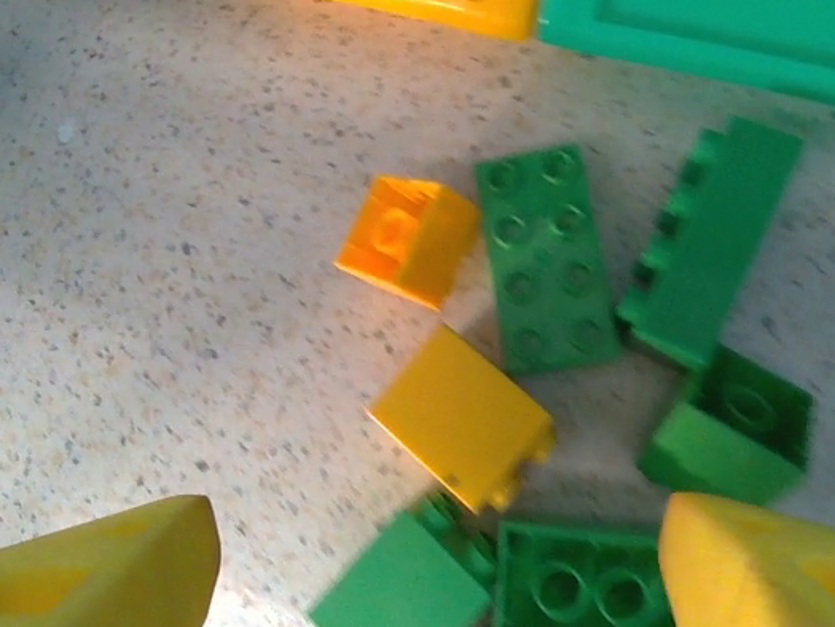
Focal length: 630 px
At full length, the green lego at column 556, row 319 measures close to 2.5 inches.
The span of the yellow lego at column 453, row 409 from edge to edge is 1.5 inches.
The camera sees the yellow lego at column 453, row 409 at a depth of 6.4 inches.
Of the green brick at column 733, row 439 and the green lego at column 556, row 319, the one in front from the camera's view is the green brick.
The breadth of the green lego at column 556, row 319 is about 1.2 inches.
